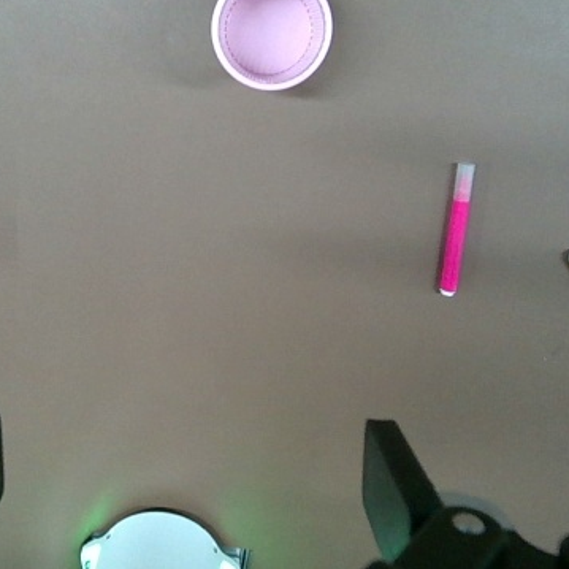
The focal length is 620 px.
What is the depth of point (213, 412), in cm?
66.8
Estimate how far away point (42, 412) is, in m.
0.679
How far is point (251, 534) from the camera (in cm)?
71.4
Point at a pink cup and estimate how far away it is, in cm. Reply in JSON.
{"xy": [271, 30], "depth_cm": 54.3}
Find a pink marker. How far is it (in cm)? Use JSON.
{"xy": [465, 170], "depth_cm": 57.4}
